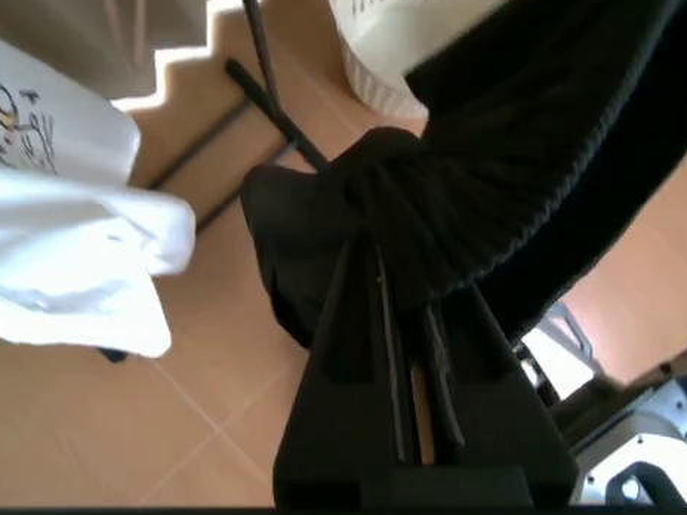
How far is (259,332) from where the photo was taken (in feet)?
4.323

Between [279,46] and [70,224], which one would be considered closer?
[70,224]

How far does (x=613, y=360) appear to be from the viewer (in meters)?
1.330

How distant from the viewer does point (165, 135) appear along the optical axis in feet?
4.272

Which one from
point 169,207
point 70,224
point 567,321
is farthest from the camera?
point 567,321

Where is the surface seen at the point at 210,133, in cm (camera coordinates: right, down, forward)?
(-35.0, -32.8, 129.6)

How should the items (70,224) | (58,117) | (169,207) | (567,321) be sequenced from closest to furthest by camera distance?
1. (70,224)
2. (58,117)
3. (169,207)
4. (567,321)

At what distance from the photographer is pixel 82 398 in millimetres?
1290

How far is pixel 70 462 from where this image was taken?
50.30 inches

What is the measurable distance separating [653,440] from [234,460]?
1.074 m

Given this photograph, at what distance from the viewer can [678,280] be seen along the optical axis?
1356mm

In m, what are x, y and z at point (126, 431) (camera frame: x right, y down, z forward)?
(-0.571, 0.459, 1.288)

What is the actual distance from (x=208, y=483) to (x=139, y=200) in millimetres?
873

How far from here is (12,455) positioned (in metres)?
1.272

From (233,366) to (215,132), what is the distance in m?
0.626

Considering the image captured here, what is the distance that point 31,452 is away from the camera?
4.182ft

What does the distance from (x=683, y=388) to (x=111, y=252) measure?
23.38 inches

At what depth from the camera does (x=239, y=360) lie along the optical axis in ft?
4.306

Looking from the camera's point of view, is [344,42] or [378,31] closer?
[344,42]

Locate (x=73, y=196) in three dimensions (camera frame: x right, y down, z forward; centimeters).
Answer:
(-29.2, -6.7, 53.2)

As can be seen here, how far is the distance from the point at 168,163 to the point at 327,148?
42.6 centimetres

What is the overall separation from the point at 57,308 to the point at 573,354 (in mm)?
1109
